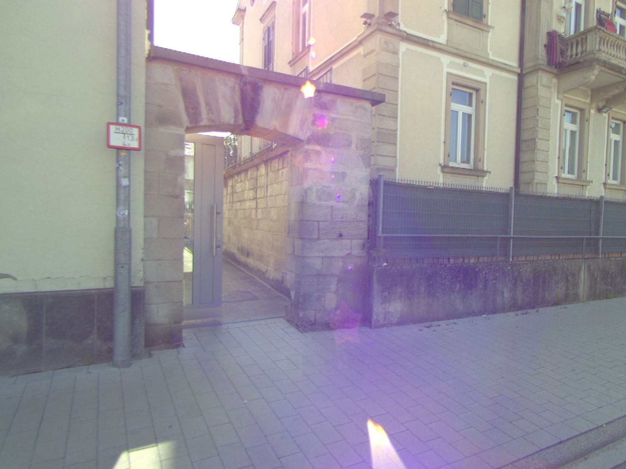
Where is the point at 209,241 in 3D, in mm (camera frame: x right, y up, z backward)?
(-1248, -80, -5046)

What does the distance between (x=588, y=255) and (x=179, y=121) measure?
7.08m

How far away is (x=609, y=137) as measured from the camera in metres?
12.8

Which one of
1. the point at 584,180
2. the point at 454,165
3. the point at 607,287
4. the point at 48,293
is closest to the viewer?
the point at 48,293

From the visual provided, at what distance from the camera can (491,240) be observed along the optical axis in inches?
244

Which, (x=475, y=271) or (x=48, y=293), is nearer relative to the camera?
(x=48, y=293)

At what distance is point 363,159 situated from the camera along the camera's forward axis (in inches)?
200

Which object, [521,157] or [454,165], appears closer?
[454,165]

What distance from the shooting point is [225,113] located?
436 cm

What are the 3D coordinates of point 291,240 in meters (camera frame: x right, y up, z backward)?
(-0.26, -0.07, -4.95)

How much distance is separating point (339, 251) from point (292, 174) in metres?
1.05

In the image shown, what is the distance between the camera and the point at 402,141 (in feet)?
30.5

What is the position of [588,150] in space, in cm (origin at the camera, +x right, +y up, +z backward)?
(840, 247, -1180)

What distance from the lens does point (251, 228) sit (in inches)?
331

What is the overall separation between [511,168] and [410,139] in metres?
3.63

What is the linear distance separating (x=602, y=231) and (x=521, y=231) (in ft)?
7.99

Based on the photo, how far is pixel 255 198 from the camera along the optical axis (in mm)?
8164

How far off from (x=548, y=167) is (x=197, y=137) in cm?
1007

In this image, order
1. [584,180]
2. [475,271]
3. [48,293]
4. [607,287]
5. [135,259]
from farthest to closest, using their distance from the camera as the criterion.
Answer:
1. [584,180]
2. [607,287]
3. [475,271]
4. [135,259]
5. [48,293]

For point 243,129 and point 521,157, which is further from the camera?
point 521,157

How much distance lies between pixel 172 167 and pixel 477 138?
860 centimetres

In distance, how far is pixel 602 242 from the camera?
7549 mm

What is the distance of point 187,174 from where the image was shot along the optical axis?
4.89 meters
